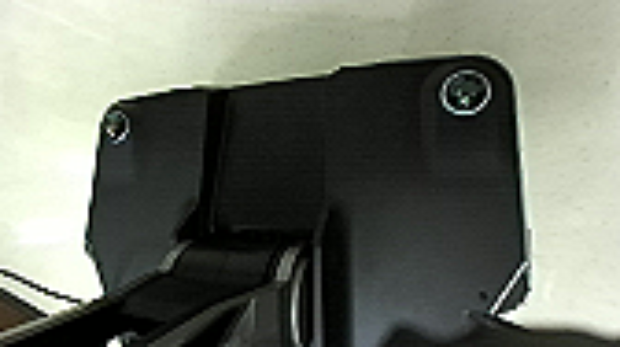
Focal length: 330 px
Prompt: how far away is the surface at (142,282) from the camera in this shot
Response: 0.340 meters.

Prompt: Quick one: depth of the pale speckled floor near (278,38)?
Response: 0.788 meters.

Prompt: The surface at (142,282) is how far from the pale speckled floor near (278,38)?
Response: 0.629 meters.

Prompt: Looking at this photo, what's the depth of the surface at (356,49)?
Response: 0.722 meters.

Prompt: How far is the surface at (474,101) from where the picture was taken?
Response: 0.387 meters.

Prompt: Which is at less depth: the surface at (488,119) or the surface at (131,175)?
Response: The surface at (488,119).

